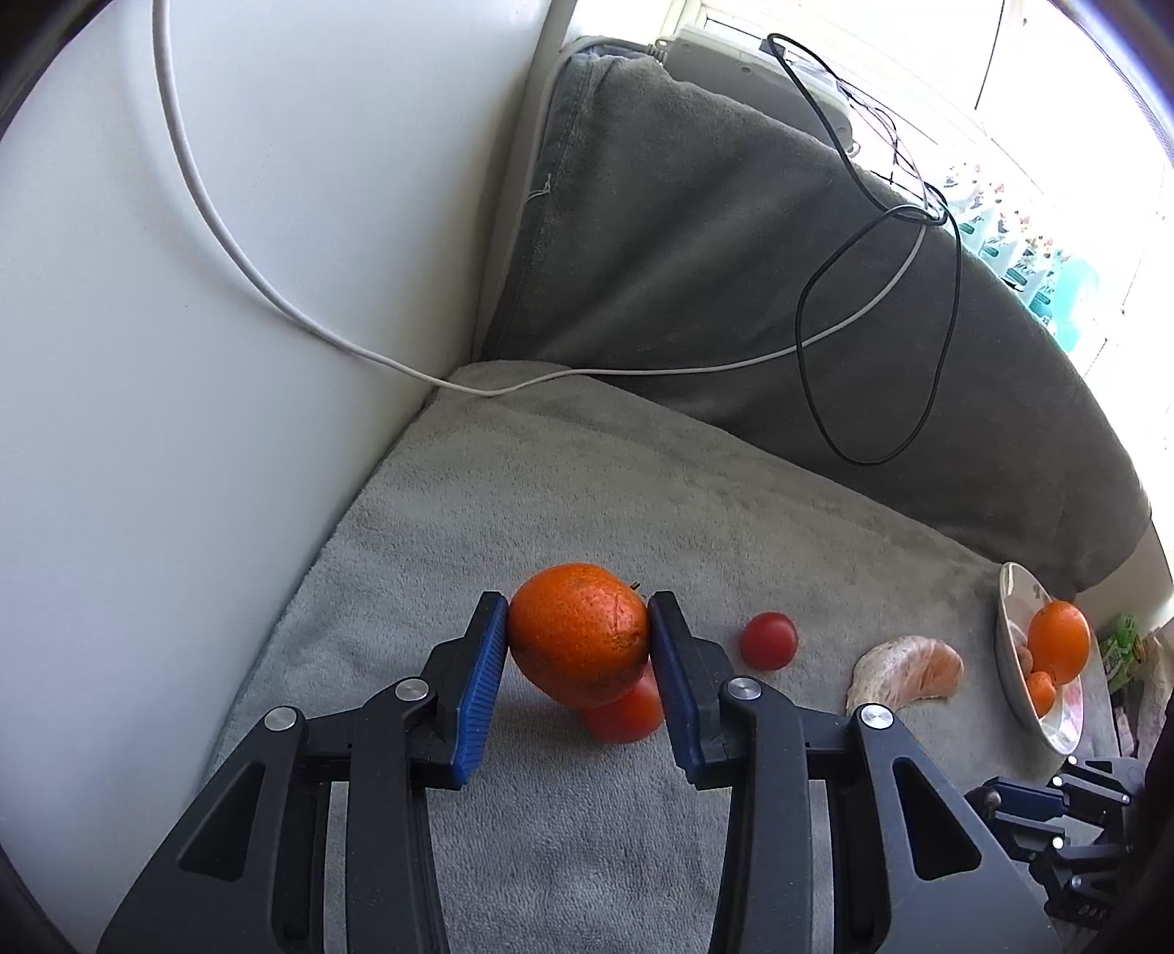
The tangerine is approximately 40 millimetres in width.
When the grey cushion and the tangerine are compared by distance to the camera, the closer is the tangerine.
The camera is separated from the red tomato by 123 millimetres.
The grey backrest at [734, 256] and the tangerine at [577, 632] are 215 millimetres apart.
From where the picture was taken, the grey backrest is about 217 millimetres away.
